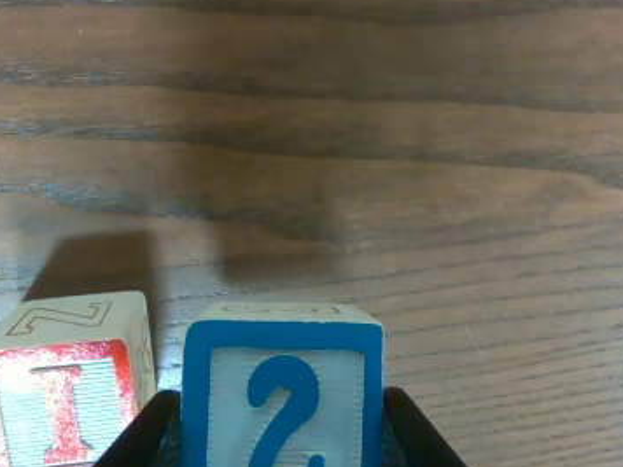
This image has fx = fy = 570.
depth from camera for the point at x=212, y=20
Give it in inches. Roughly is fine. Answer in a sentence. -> From the viewpoint of this photo, the point at x=212, y=20 is 5in away.
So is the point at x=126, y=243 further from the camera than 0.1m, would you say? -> Yes
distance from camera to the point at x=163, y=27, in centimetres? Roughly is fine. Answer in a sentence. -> Measured from the camera, the point at x=163, y=27 is 12cm away.
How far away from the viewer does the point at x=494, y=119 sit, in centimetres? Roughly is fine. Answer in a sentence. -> From where the picture was taken, the point at x=494, y=119 is about 14cm away.
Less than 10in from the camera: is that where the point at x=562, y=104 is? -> Yes
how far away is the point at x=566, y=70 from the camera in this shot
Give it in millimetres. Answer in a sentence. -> Along the camera's viewing axis, the point at x=566, y=70 is 143mm out.
